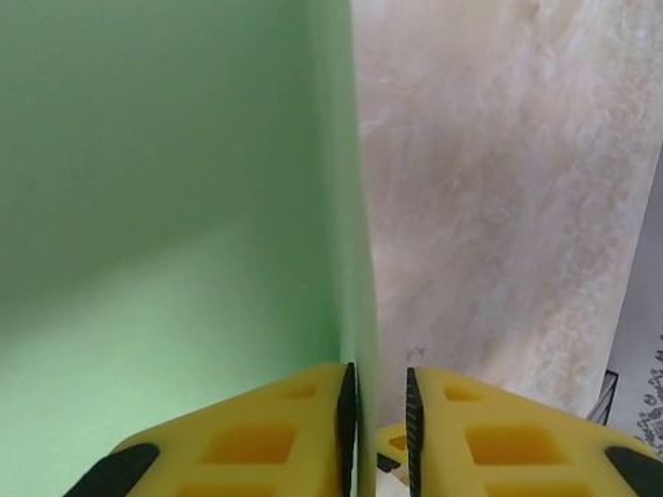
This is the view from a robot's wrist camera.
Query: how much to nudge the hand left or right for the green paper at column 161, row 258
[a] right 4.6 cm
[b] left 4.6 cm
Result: b
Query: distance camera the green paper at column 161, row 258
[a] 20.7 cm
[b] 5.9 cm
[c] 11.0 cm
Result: c
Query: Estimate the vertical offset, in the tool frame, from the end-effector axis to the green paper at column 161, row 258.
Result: up 1.2 cm
